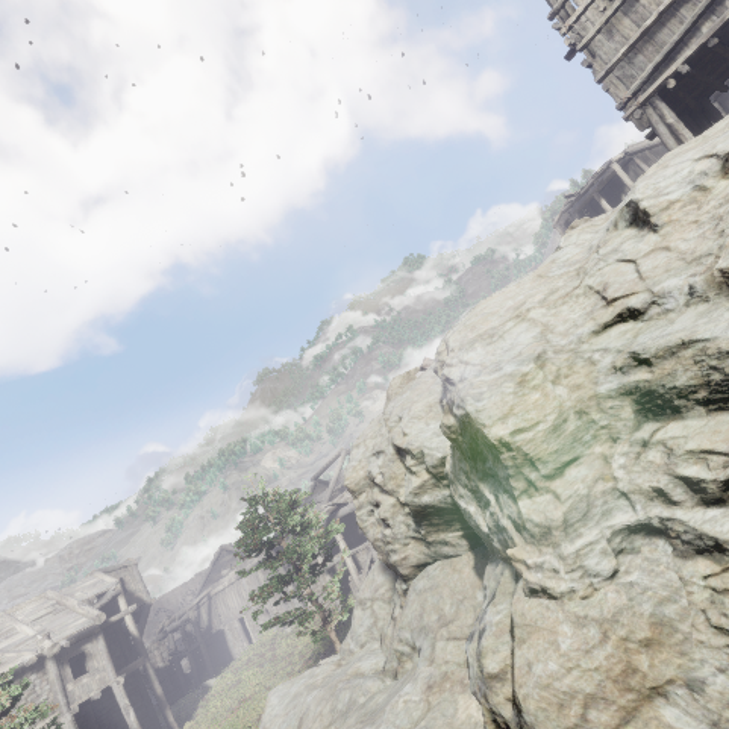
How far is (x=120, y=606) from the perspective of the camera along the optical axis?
3094 cm

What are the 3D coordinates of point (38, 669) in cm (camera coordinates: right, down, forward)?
(-1484, 1389, 2528)

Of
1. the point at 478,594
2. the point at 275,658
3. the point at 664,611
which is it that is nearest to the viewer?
the point at 664,611

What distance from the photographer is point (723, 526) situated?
3.98 m

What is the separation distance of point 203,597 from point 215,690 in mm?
10151

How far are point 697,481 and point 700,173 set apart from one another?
3.41m

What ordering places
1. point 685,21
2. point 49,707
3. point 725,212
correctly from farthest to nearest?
point 49,707 → point 685,21 → point 725,212

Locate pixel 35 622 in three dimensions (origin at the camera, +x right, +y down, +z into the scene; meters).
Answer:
(-16.80, 13.14, 28.14)

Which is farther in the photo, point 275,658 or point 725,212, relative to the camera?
point 275,658

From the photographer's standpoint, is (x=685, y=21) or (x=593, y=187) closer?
(x=685, y=21)

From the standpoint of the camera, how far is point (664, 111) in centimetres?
1082

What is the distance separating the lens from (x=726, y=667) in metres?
3.76

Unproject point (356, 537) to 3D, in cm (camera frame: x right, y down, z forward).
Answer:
(-25, 1083, 3217)

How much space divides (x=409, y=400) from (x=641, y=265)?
6919 millimetres

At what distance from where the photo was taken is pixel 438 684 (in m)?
8.13

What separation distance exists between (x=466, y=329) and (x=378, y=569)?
10517 mm

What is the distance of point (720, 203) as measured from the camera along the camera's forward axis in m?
4.62

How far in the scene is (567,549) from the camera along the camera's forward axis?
4.66 m

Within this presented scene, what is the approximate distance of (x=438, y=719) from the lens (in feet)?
24.6

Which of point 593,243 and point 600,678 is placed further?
point 593,243

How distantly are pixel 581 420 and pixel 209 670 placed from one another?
1744 inches

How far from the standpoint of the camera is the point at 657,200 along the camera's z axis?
208 inches

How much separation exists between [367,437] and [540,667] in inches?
365
